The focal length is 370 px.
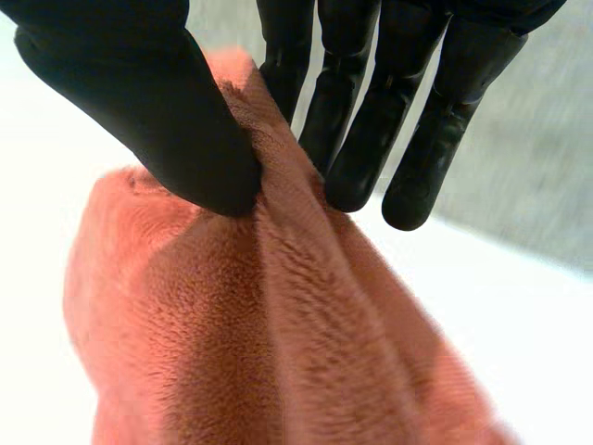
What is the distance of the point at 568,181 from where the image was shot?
0.505 m

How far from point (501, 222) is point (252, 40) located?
0.508 metres

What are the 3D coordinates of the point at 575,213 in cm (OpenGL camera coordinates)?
(40.1, 0.8, -51.2)

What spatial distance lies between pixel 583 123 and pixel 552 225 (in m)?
0.145

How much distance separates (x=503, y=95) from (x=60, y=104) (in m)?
0.708

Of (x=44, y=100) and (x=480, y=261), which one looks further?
(x=44, y=100)

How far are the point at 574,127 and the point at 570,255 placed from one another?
0.605 feet

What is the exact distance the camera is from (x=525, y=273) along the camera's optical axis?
453mm

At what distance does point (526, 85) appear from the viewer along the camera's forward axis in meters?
0.492

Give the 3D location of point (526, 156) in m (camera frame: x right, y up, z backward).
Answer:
(0.333, 0.090, -0.516)

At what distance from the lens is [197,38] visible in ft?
2.223

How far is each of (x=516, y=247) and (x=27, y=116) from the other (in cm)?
76.4

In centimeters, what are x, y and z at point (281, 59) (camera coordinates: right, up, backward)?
(-0.5, 6.5, -14.9)

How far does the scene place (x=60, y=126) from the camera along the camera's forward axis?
1.759 feet

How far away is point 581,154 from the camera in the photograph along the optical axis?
490 mm

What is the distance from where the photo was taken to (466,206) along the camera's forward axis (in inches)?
22.43

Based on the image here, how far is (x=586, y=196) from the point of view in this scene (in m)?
0.502

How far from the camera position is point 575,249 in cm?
52.6
